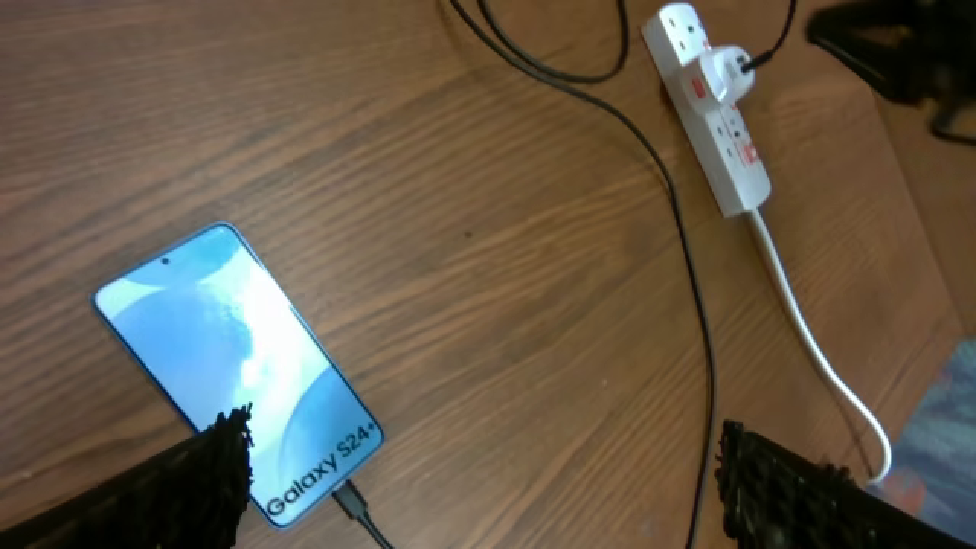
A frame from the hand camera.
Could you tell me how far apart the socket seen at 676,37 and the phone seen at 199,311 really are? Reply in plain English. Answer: It comes to 44.7cm.
